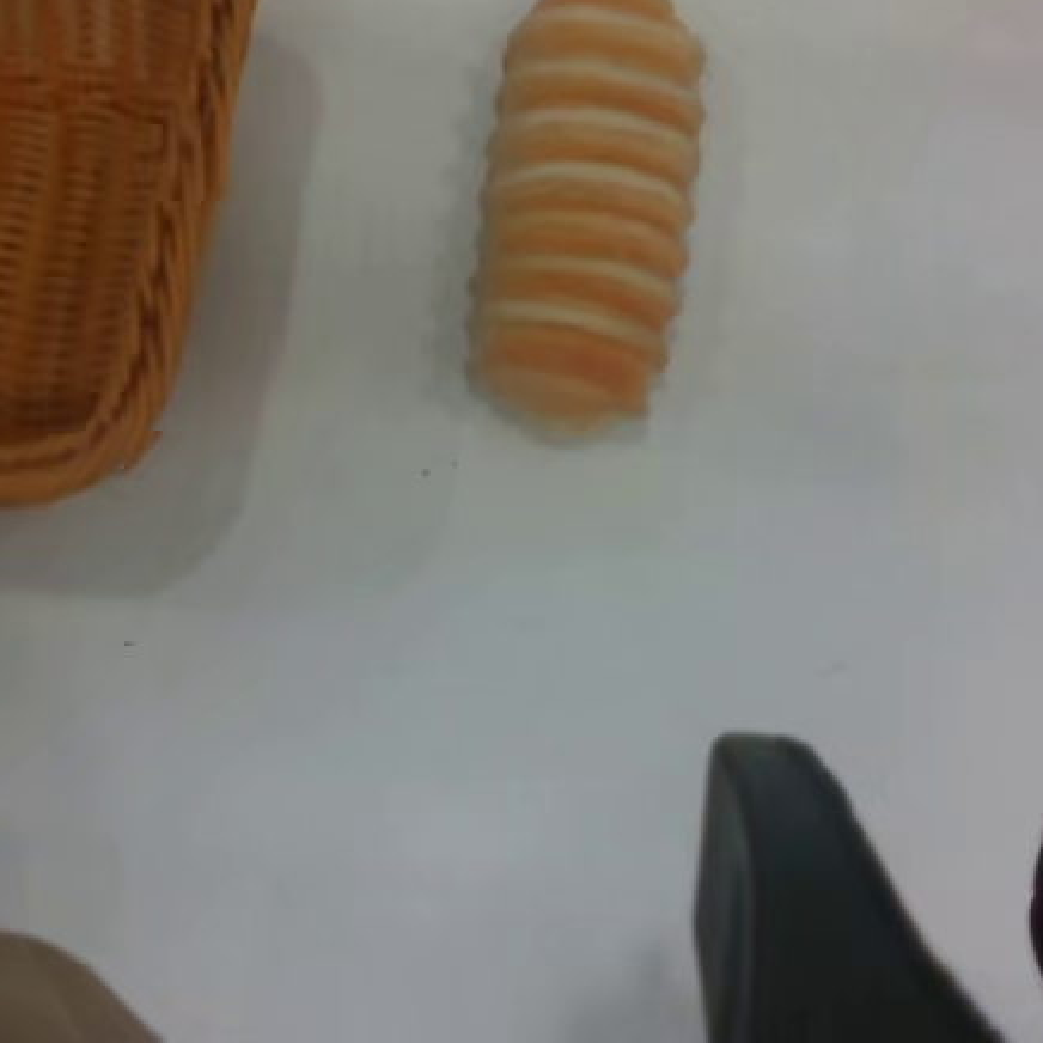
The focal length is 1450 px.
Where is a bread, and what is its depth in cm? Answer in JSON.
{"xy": [587, 202], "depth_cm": 42.4}
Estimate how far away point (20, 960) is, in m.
0.411
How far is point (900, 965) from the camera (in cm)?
9.0
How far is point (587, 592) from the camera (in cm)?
43.1
